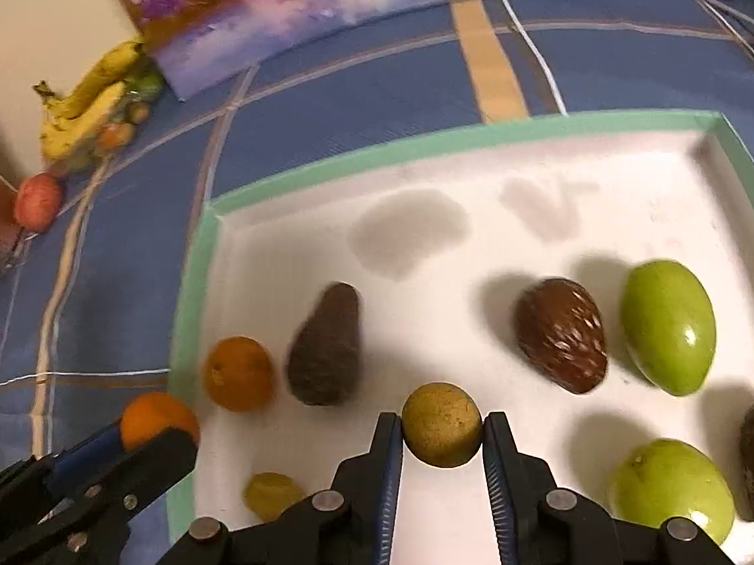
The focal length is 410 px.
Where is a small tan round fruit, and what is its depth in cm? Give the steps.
Location: (441, 416)
Edges: (438, 382), (445, 466)
Size in the image = √((445 − 438)² + (466 − 382)²) = 84 px
Real size ≈ 2.5 cm
Distance from the camera = focal length × real size / size in the image = 410 × 2.5 / 84 = 12.2 cm
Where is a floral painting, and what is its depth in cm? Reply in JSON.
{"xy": [210, 15], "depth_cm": 24.6}
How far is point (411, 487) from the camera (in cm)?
15.5
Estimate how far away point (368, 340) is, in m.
0.180
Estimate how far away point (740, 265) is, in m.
0.153
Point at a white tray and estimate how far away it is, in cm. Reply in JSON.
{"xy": [441, 226], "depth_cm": 19.1}
